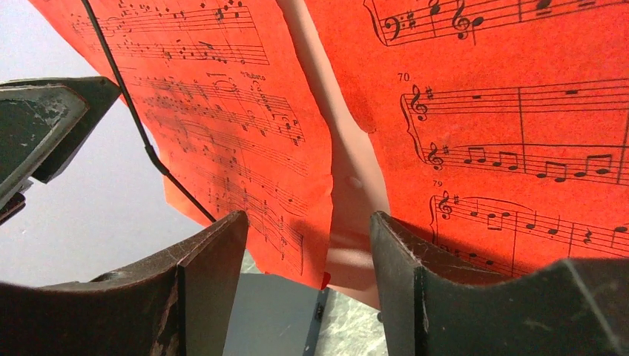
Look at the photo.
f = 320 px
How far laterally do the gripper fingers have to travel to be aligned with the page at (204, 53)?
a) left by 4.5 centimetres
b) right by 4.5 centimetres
a) left by 4.5 centimetres
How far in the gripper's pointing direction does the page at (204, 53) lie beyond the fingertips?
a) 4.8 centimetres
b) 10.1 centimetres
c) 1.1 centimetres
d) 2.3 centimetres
a) 4.8 centimetres
